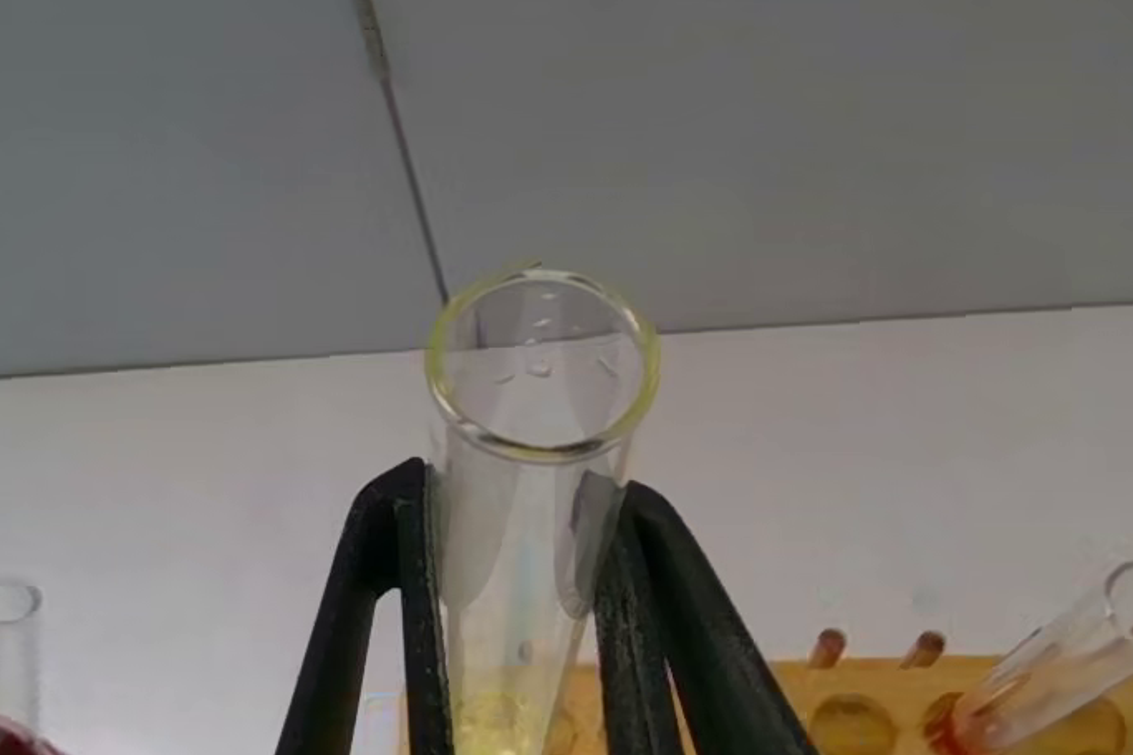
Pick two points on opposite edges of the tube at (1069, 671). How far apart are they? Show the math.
Physical span ≈ 1.9 cm
Edges: (1042, 626), (1088, 702)
Span in the image = √((1088 − 1042)² + (702 − 626)²) = 89 px
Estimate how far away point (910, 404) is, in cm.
44.0
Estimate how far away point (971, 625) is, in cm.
39.7
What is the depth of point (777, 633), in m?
0.410
